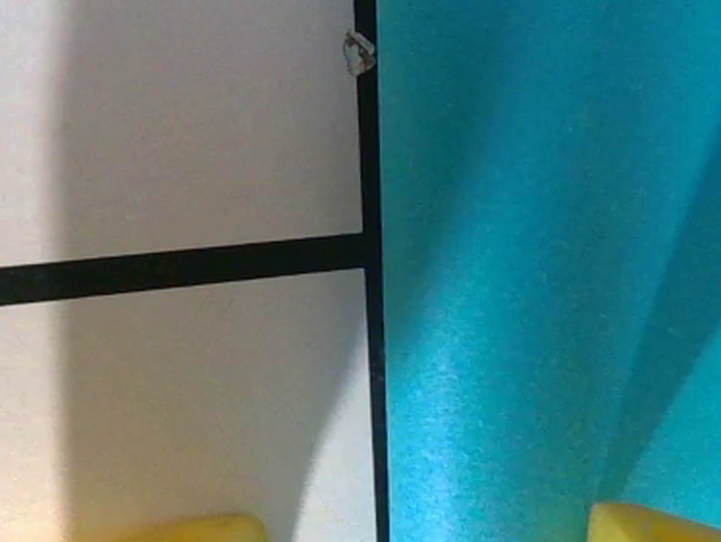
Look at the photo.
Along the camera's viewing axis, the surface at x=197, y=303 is 8cm out.
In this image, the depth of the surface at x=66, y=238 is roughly 8cm.
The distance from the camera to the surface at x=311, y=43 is 8cm.
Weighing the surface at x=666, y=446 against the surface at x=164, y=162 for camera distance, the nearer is the surface at x=164, y=162.
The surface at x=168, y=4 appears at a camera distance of 7cm.
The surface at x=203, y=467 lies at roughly 9cm from the camera.
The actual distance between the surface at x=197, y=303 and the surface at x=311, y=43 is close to 3cm.
